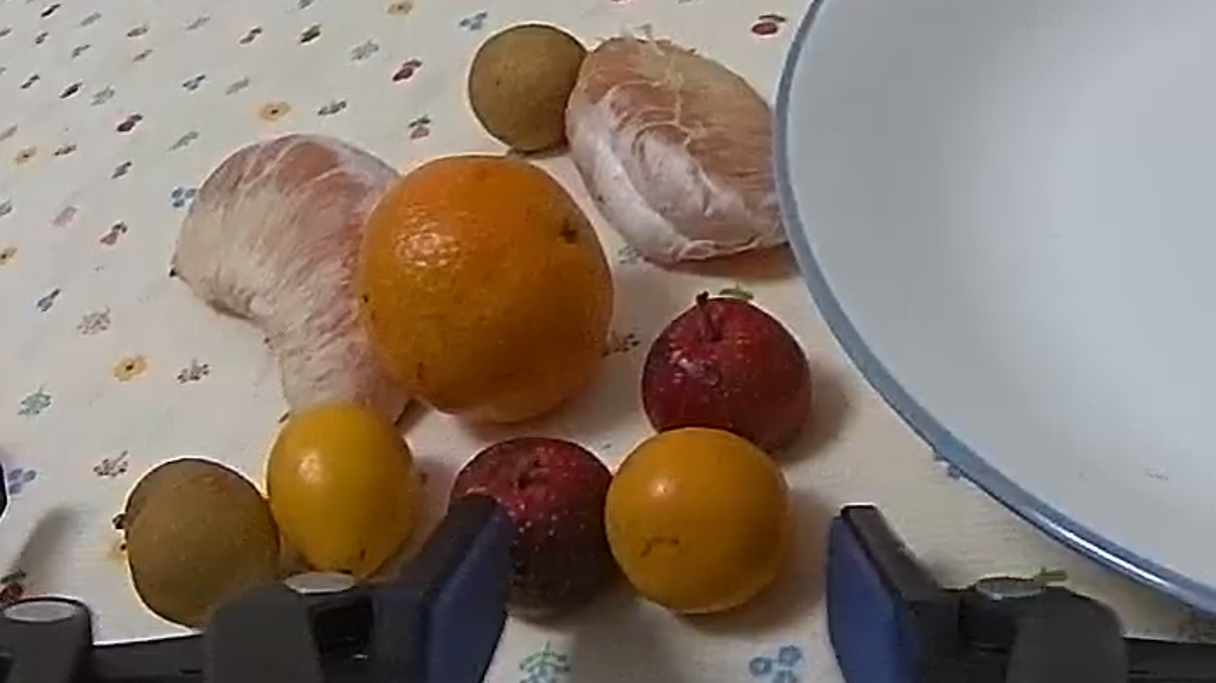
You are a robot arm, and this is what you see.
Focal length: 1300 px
1. If you crop this photo a little at a time from the bottom edge, which of the brown round fruit @ (x=526, y=73) or the red fruit @ (x=729, y=362) gets cut off first?
the red fruit
2. Suppose the red fruit @ (x=729, y=362) was accidentally set down in the small orange fruit @ (x=478, y=268)'s spot. To return it, should it go left or right in this view?
right
3. Which side of the red fruit @ (x=729, y=362), left or right from the camera's view, can a gripper come in from sideways with no risk of bumping the brown round fruit @ (x=526, y=73)?
right
